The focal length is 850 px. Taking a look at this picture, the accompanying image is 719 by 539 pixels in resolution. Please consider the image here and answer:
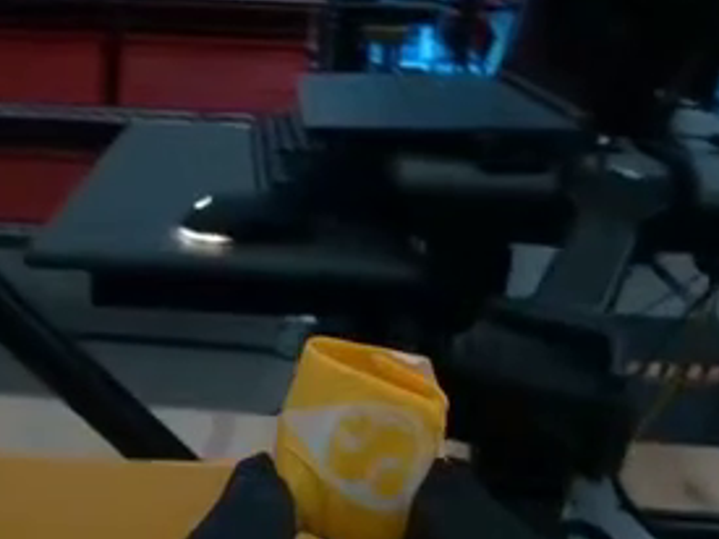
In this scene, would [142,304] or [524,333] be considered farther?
[142,304]

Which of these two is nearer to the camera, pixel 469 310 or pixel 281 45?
pixel 469 310

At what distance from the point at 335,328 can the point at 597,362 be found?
1.249 ft

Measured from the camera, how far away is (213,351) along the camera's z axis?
2374 mm

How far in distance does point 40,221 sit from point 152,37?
0.570 meters

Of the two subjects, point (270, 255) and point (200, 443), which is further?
point (270, 255)

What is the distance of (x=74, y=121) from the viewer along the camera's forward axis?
217.6 centimetres

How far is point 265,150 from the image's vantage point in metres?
1.031

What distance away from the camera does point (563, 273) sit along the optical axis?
0.485 meters

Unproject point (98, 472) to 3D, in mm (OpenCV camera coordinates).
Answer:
(-131, 101, 404)

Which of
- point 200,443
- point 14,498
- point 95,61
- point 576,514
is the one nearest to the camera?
point 14,498

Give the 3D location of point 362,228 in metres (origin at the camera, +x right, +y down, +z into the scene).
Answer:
(-0.001, -0.037, 0.826)

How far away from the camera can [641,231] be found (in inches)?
22.55

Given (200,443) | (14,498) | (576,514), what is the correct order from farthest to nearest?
(200,443), (576,514), (14,498)

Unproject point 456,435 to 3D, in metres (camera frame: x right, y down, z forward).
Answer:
(0.050, 0.089, 0.454)

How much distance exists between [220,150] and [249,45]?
3.984 feet

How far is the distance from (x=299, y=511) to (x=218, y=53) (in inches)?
88.02

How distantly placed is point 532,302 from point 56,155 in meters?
1.987

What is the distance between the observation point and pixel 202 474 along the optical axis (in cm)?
41.2

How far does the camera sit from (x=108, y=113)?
7.138 feet

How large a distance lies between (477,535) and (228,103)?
225.3 centimetres

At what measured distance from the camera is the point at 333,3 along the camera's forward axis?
2198 mm

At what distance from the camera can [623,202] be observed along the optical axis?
56.2cm
